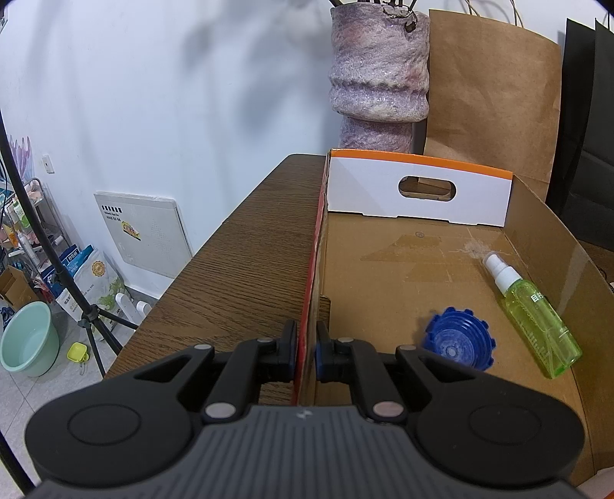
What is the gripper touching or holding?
The cardboard box's wall, between its jaws.
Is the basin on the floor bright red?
No, it's pale green.
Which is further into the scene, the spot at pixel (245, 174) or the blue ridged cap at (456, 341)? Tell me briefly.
the spot at pixel (245, 174)
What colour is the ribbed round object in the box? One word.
Blue
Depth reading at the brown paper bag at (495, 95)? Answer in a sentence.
I'd estimate 276 millimeters.
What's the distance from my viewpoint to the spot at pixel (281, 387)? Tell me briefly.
Maybe 175 millimeters.
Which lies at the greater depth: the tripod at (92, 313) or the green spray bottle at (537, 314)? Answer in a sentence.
It would be the tripod.
